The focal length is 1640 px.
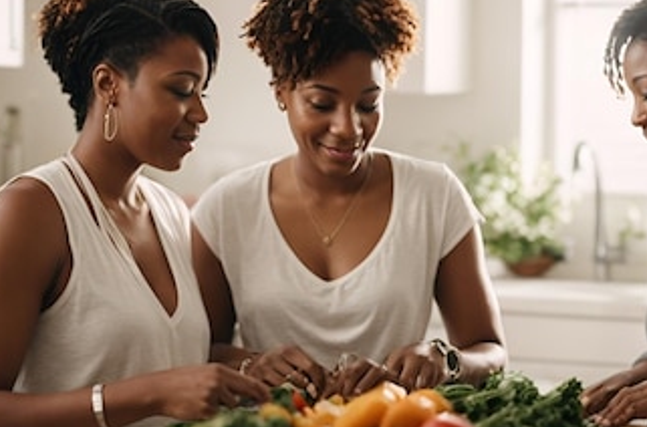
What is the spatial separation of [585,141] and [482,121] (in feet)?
1.09

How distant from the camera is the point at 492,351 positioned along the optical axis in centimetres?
281

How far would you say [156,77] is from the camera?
2.49 metres

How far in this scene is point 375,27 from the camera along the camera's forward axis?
2728mm

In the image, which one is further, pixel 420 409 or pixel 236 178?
pixel 236 178

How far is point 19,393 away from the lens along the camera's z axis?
2251 mm

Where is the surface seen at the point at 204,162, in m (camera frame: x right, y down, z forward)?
(-0.38, -0.16, 5.22)

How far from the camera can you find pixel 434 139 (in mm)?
5209

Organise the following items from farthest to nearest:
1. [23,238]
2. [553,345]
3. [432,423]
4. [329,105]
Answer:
[553,345], [329,105], [23,238], [432,423]

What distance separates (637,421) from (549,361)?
6.13 ft

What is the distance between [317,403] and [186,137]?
0.53m

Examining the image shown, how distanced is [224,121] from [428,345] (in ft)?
8.73

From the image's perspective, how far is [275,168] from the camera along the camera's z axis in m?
2.88

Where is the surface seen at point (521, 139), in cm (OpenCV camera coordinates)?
(61, -23, 505)

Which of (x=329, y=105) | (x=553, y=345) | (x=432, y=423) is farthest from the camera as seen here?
(x=553, y=345)

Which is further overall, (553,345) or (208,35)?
(553,345)

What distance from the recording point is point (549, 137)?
5.18 meters

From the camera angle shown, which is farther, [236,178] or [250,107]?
[250,107]

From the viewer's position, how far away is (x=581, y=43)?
5.20 m

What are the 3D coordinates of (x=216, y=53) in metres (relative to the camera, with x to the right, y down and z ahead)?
(-0.17, -0.26, 2.62)

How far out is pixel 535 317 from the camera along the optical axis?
14.7 feet

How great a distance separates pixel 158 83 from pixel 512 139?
2734 mm

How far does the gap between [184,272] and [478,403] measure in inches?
21.7
